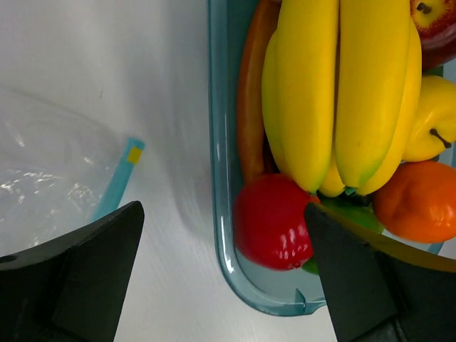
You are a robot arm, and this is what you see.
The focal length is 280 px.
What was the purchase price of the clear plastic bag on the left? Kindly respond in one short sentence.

The price of the bag cannot be determined from the photograph.

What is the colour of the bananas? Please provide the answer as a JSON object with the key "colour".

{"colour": "yellow"}

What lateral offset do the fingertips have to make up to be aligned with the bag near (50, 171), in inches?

6.0 in to the left

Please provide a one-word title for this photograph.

Produce

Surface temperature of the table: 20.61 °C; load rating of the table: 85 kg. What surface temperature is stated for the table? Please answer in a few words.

20.61 °C

